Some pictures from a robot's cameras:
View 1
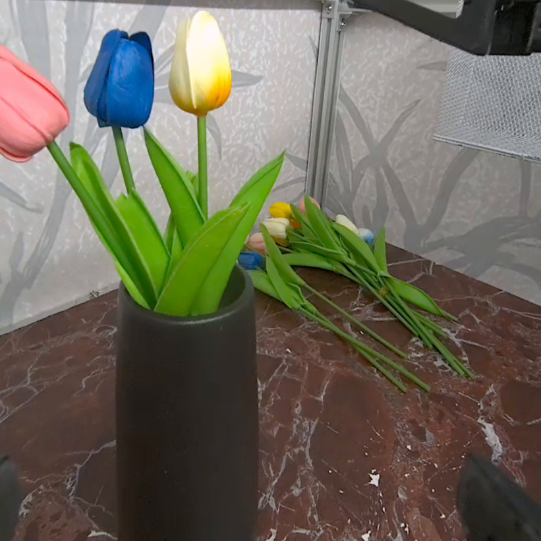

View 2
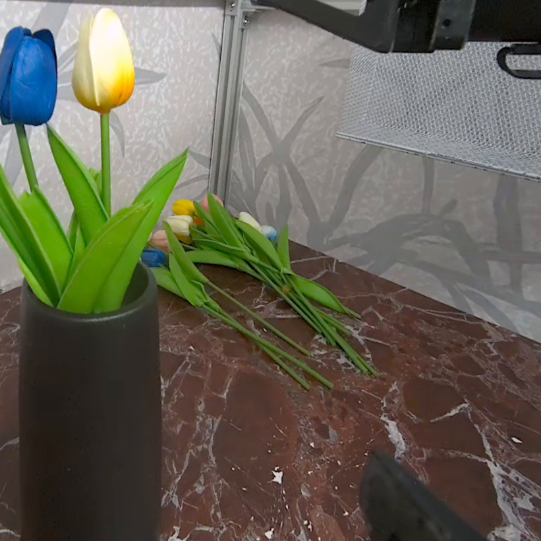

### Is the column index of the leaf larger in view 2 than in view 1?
no

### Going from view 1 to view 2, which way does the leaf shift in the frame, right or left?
left

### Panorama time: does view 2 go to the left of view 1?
no

